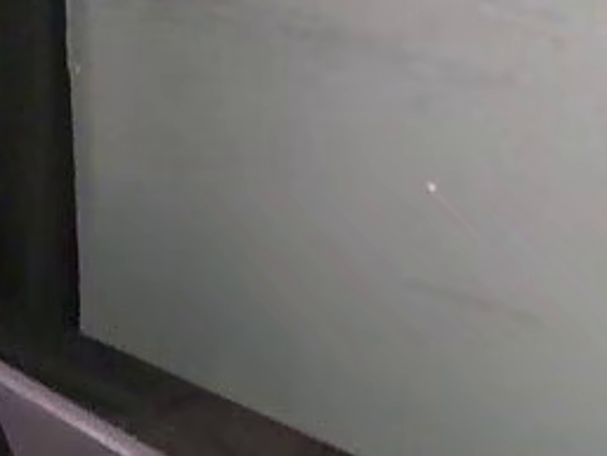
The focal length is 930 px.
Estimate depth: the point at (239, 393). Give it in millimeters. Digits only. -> 950
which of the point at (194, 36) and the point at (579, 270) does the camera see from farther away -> point at (194, 36)
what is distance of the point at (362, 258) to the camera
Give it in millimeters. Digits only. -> 817
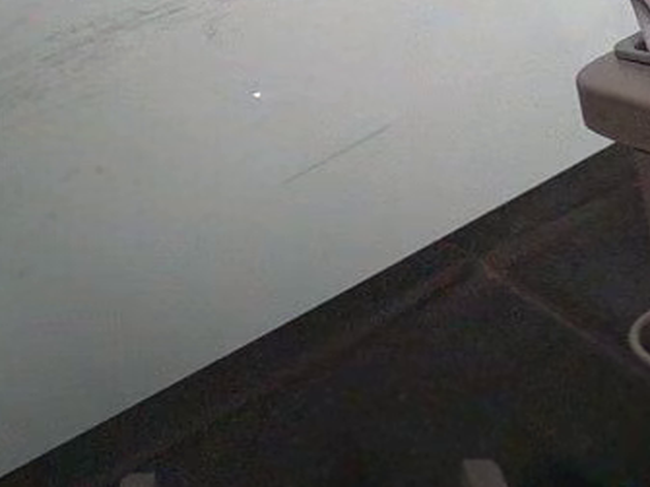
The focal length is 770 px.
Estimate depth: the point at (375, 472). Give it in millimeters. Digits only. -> 330
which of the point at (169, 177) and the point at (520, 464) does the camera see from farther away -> point at (169, 177)
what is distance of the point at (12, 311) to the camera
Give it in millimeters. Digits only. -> 676
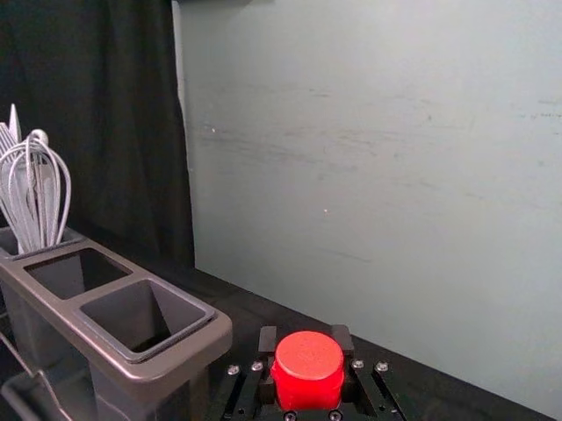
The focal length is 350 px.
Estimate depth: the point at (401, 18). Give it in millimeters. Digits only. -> 571
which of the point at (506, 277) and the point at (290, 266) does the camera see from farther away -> point at (290, 266)
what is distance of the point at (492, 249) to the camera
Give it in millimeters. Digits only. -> 585
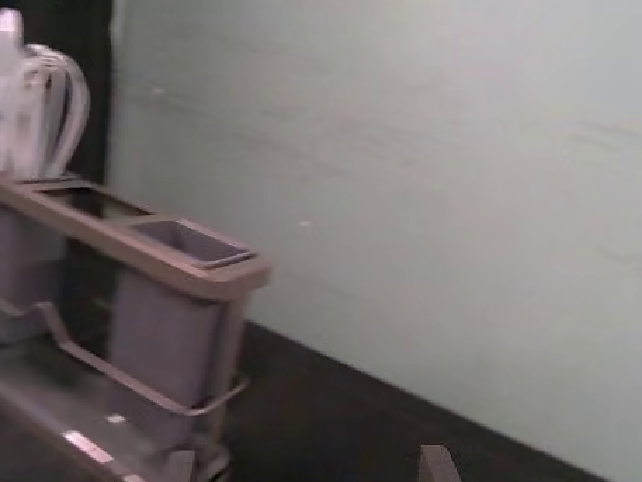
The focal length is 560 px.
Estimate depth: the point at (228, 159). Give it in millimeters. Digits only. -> 918
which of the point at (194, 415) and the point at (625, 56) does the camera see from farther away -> point at (625, 56)
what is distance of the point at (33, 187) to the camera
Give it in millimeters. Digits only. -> 329
